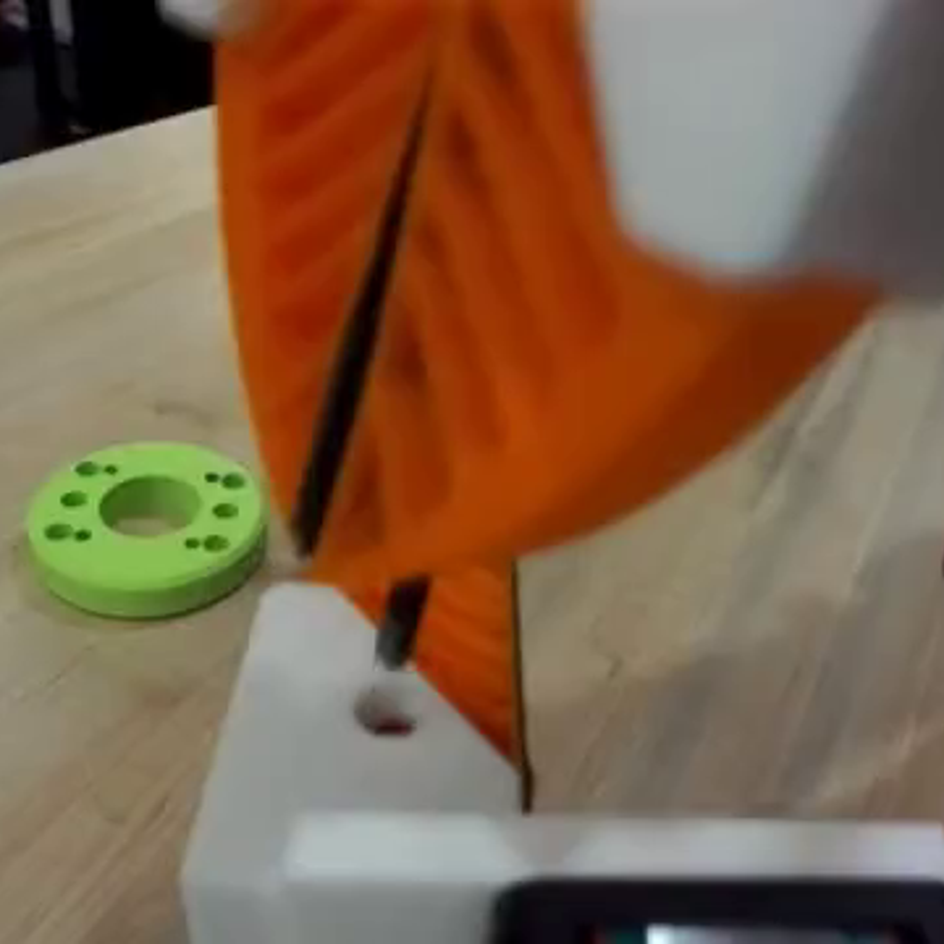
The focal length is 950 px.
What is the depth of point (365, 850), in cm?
9.7
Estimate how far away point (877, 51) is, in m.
0.061
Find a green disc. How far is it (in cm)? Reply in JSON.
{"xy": [145, 515], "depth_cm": 39.4}
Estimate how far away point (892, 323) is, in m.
0.669
